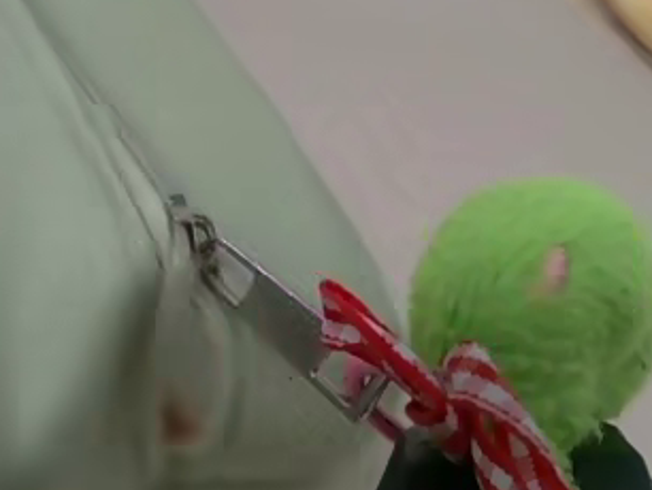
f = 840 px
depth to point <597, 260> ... 7.7 cm
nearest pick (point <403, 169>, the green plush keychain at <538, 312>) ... the green plush keychain at <538, 312>
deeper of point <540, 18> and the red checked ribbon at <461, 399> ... point <540, 18>
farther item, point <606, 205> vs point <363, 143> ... point <363, 143>
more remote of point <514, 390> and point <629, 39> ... point <629, 39>
